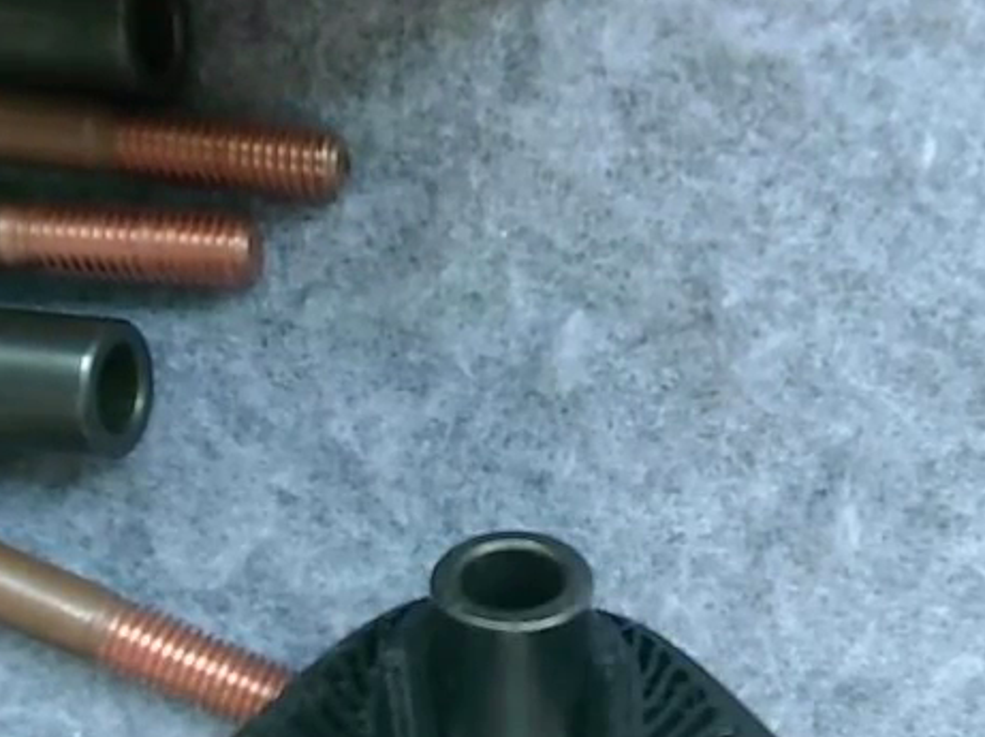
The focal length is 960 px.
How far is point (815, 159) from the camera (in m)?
0.13
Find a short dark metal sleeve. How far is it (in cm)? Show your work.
Pixel: (18, 379)
Edges: (31, 447), (42, 315)
Span in the image = √((42 - 31)² + (447 - 315)²) = 132 px
True span ≈ 1.7 cm
Distance = focal length · true span / span in the image = 960 · 1.7 / 132 = 12.4 cm
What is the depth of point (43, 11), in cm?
11.8
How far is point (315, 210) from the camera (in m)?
0.13
